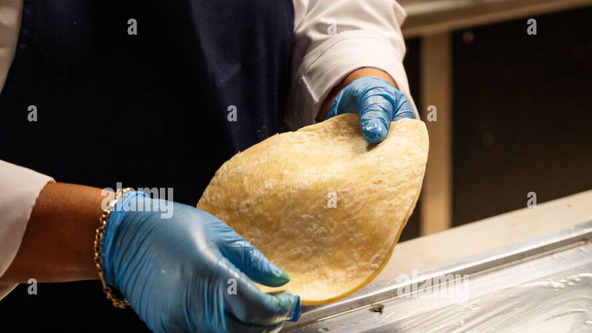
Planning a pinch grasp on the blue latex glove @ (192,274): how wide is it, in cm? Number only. 8.8
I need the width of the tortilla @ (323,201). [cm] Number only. 17.0
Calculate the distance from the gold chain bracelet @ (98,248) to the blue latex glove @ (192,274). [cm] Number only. 8.4
